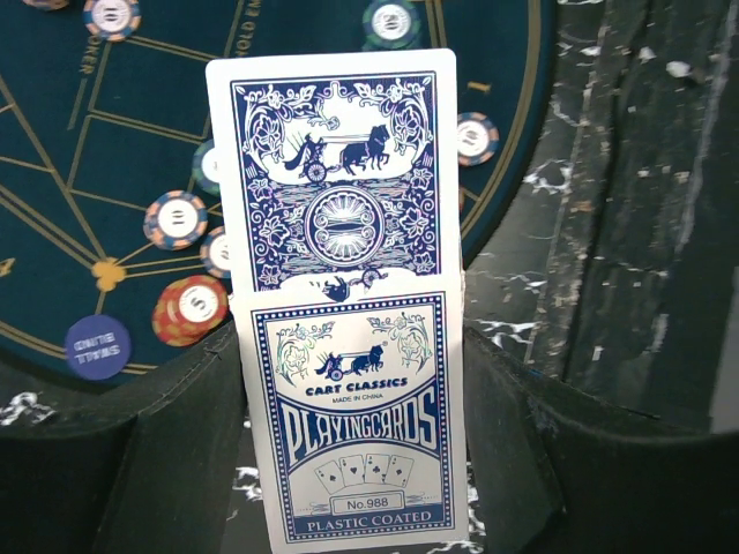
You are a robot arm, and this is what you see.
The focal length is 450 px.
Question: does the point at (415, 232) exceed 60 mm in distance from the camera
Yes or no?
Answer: Yes

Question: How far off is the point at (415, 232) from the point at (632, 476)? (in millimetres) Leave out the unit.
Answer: 81

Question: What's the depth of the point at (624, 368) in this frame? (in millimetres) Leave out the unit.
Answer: 360

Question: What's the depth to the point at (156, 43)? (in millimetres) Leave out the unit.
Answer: 342

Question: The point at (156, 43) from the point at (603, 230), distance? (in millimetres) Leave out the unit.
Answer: 381

